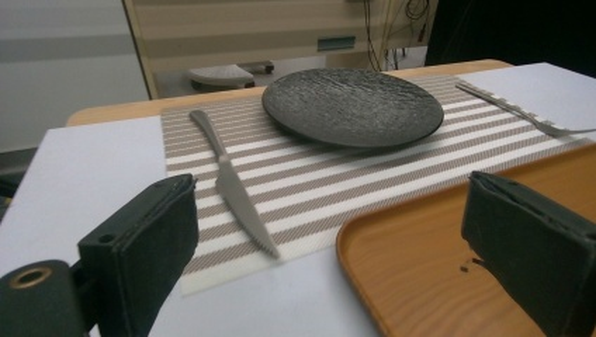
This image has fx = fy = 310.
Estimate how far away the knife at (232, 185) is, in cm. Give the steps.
True size ~ 2.0 cm
Edges: (220, 192), (241, 181)
Apparent size = sqrt((241 - 220)**2 + (192 - 181)**2) = 24 px
Depth = focal length * true size / apparent size = 310 * 2.0 / 24 = 25.8 cm
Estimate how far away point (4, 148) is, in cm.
117.4
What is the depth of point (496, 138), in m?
0.341
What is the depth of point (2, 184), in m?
1.002
